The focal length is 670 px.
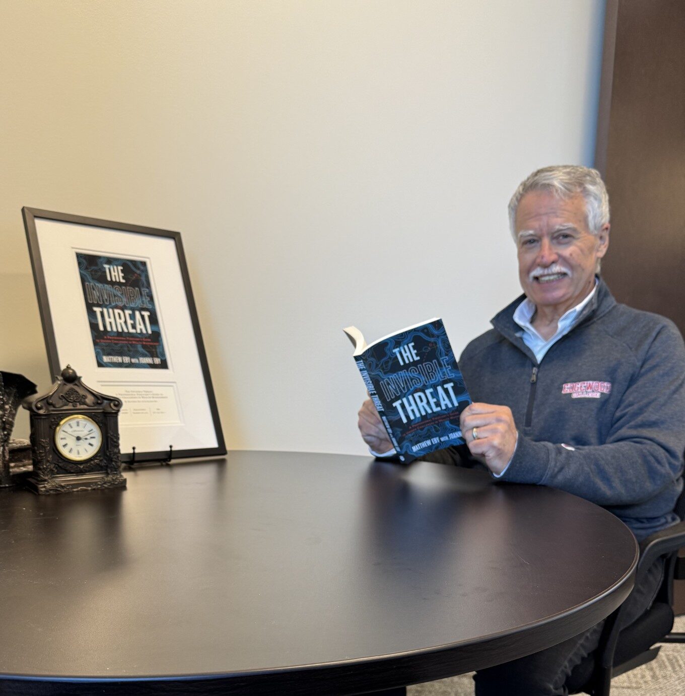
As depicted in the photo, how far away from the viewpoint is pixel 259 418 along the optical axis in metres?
1.98

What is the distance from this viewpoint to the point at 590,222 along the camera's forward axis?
5.82ft

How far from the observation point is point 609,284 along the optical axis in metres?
2.43

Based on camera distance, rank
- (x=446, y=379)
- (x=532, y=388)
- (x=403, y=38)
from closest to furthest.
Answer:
(x=446, y=379)
(x=532, y=388)
(x=403, y=38)

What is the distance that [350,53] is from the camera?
2057 mm

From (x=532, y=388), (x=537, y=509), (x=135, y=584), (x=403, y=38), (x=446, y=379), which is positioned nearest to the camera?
(x=135, y=584)

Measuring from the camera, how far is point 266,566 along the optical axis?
779 millimetres

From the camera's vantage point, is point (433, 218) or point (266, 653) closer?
point (266, 653)

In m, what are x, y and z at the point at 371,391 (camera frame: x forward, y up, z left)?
(1.43, -0.09, -0.06)

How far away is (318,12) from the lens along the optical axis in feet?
6.57

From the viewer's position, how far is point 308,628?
0.61m

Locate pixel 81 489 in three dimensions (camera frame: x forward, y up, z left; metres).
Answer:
(1.21, -0.25, 0.47)

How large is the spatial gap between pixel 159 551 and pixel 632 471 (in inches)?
38.1

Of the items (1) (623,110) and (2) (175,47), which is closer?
(2) (175,47)

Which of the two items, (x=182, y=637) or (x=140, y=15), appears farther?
(x=140, y=15)

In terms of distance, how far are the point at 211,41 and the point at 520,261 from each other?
1048 millimetres

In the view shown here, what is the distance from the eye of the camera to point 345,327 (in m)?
2.08

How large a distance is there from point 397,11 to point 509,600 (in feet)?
6.44

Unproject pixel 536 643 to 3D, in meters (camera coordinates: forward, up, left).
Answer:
(0.64, -0.28, -0.18)

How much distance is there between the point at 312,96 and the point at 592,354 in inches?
43.2

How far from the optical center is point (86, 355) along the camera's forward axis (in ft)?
5.00

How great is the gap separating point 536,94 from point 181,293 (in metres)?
1.50

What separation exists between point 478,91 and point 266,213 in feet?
2.97
